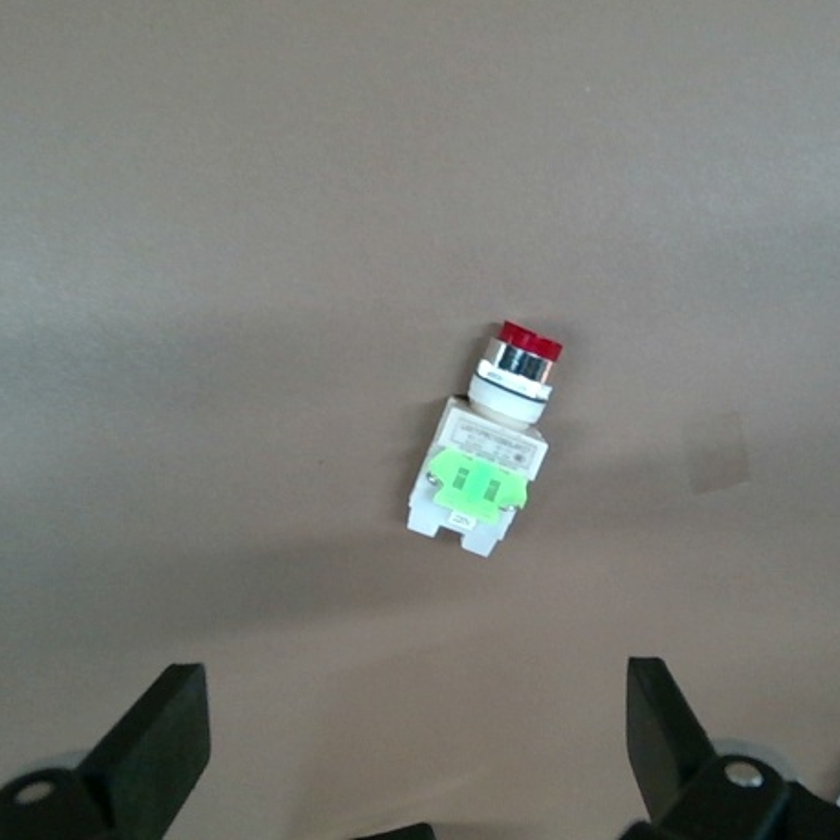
Laterally, the red button @ 486,453 lies away from the gripper tips by 0.7 inches to the right.
